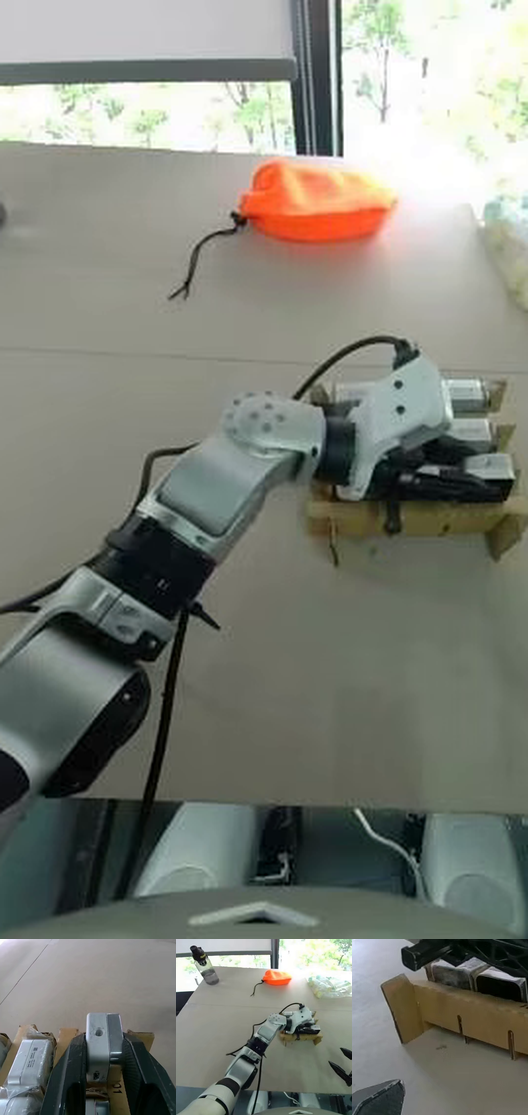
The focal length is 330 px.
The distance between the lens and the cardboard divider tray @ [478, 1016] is twenty-four centimetres.
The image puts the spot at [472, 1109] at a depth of nineteen centimetres.
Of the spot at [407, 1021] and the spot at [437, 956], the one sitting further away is the spot at [407, 1021].
